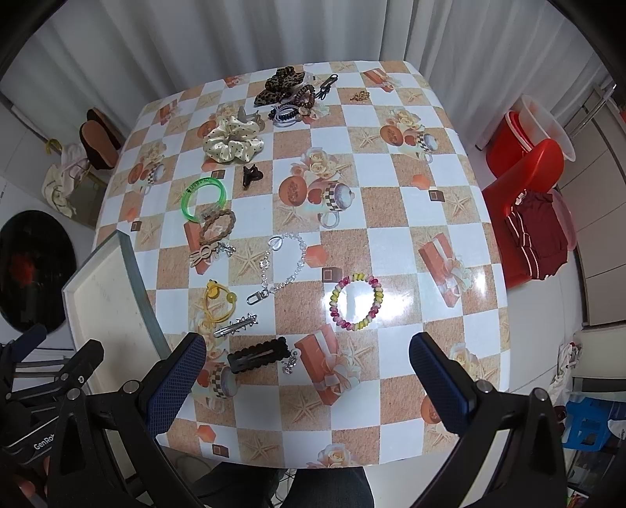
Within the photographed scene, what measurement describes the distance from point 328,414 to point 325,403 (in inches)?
0.64

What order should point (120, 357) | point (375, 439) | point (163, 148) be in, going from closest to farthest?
point (375, 439), point (120, 357), point (163, 148)

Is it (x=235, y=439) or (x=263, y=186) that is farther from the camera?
(x=263, y=186)

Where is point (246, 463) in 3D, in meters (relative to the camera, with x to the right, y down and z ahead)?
(-0.087, 0.281, 0.251)

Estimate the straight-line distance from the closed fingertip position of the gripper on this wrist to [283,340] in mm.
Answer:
170

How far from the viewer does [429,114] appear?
361mm

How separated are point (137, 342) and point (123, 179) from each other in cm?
34.8

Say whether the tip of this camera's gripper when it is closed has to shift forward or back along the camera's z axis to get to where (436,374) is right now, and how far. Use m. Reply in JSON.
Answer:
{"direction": "back", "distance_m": 0.051}

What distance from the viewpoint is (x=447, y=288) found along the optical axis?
0.29 meters

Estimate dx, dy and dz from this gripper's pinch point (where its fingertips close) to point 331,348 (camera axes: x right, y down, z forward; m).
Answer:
(0.030, 0.066, 0.159)

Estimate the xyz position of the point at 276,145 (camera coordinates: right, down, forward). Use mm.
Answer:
(-52, -206, 370)

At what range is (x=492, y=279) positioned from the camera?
0.28 meters

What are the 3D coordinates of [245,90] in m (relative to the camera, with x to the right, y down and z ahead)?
(-0.137, -0.397, 0.423)

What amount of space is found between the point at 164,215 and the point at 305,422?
388 millimetres

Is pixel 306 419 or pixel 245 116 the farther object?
pixel 245 116

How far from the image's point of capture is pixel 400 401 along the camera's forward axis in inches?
10.31

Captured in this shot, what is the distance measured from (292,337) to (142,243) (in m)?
0.30

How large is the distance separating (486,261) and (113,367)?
631 millimetres

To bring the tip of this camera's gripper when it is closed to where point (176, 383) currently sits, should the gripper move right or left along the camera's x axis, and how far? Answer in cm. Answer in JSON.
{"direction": "left", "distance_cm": 5.4}

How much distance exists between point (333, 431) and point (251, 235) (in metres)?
0.29

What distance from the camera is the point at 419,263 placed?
30.4cm

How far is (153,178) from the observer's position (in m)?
0.38

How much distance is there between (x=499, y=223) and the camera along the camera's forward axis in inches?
25.26

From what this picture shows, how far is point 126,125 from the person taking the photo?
617 mm

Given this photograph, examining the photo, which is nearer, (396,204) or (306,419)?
(306,419)

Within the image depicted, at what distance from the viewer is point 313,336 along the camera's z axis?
0.29 m

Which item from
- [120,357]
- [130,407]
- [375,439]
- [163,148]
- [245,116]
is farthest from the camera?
[163,148]
